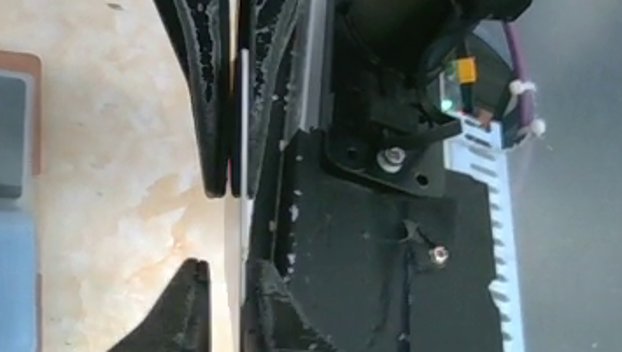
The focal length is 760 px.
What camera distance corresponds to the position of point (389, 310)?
353 mm

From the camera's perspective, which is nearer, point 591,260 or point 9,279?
point 9,279

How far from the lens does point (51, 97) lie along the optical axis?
1.064ft

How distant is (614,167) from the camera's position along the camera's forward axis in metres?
0.49

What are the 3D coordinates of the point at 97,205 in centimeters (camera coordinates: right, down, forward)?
(-9.0, 1.2, 30.9)

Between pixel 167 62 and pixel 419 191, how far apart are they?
142 mm

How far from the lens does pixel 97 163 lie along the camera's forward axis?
0.32m

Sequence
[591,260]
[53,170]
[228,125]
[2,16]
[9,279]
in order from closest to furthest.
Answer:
[228,125], [9,279], [53,170], [2,16], [591,260]

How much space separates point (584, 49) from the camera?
0.55 metres

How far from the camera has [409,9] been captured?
38.7 centimetres

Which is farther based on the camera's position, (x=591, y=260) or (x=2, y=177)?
(x=591, y=260)

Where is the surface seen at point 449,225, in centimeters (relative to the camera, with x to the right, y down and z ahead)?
(6.8, 2.5, 39.1)

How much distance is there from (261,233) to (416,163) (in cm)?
9.8

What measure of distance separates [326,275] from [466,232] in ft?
0.29

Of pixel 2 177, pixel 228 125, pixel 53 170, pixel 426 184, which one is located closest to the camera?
pixel 228 125

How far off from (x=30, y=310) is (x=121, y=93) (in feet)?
0.40

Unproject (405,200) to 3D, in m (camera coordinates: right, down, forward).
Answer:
(0.046, 0.012, 0.389)

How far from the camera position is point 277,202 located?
35.8 cm

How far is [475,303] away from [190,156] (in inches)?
6.08

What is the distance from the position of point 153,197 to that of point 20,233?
67 mm

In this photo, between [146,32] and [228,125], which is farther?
[146,32]

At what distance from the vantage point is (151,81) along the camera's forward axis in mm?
355

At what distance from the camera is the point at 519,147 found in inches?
17.95
